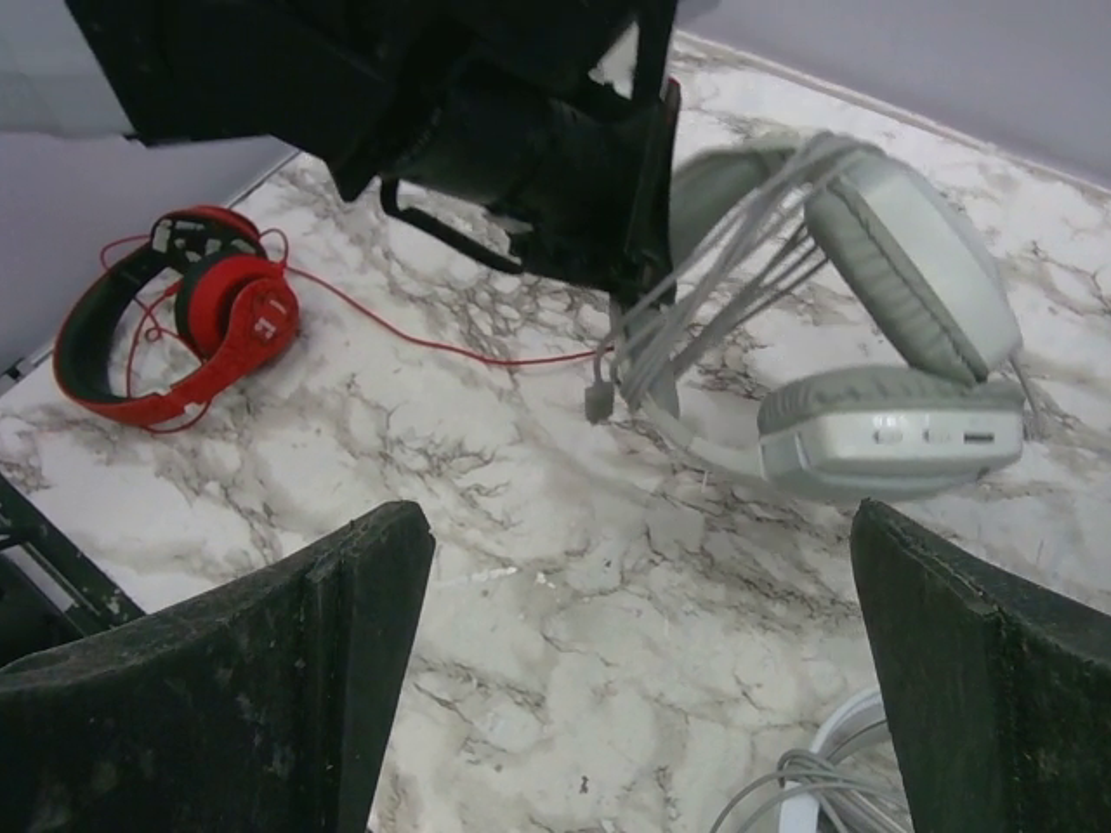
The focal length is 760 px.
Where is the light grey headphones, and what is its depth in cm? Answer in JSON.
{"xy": [882, 432], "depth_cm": 31.3}
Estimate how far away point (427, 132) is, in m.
0.253
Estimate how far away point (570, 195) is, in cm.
31.5
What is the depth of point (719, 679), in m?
0.468
